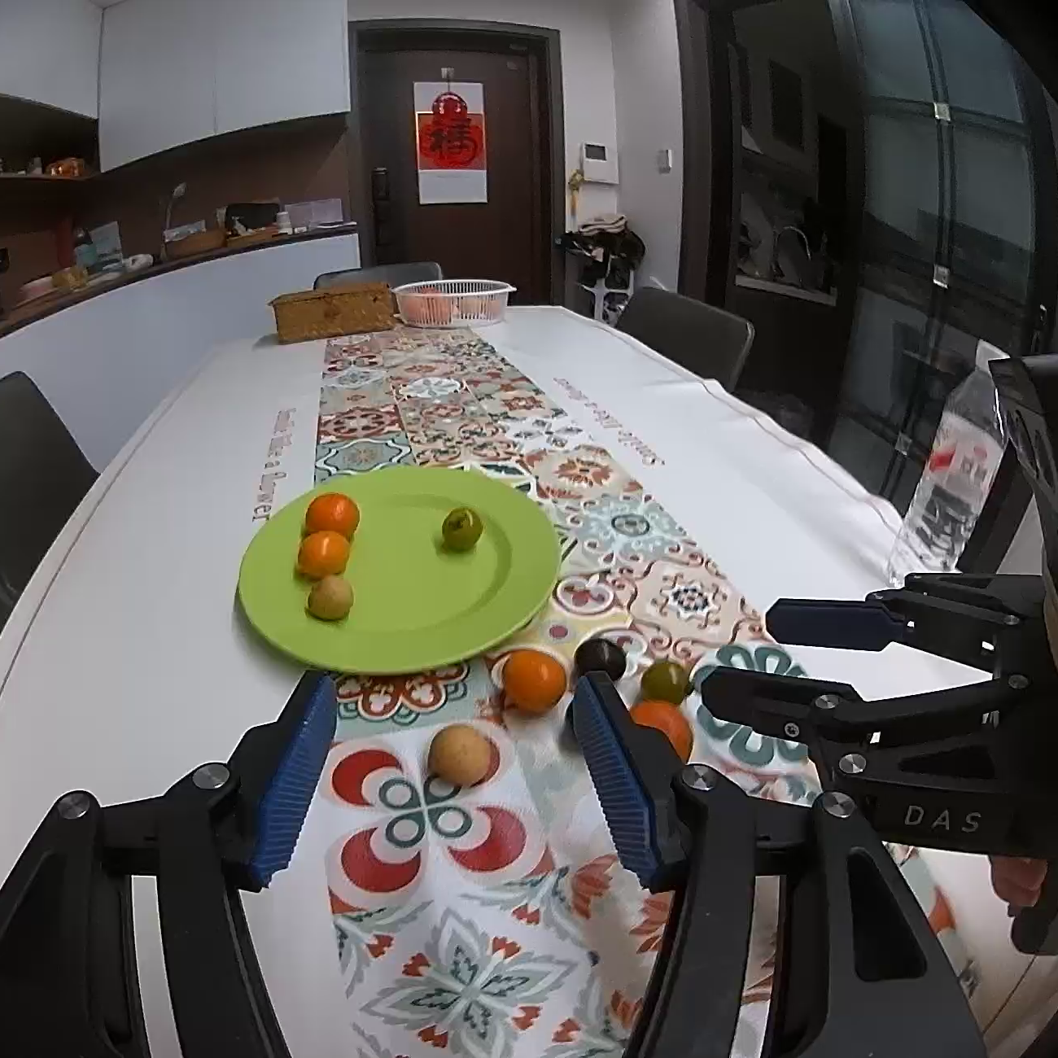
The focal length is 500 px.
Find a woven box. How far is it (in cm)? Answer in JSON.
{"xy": [363, 306], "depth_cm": 95.1}
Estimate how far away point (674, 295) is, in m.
0.81
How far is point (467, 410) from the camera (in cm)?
58.7
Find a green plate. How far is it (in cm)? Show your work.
Location: (426, 608)
Edges: (240, 570), (557, 570)
Apparent size = 557 - 240 = 317 px
Real size: about 21.5 cm
Depth = focal length * real size / apparent size = 500 * 21.5 / 317 = 33.9 cm
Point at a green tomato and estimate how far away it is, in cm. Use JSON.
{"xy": [462, 526], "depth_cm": 34.7}
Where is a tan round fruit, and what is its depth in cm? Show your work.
Location: (458, 751)
Edges: (428, 755), (491, 755)
Apparent size = 491 - 428 = 63 px
Real size: about 2.9 cm
Depth = focal length * real size / apparent size = 500 * 2.9 / 63 = 23.0 cm
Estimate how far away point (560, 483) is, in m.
0.44
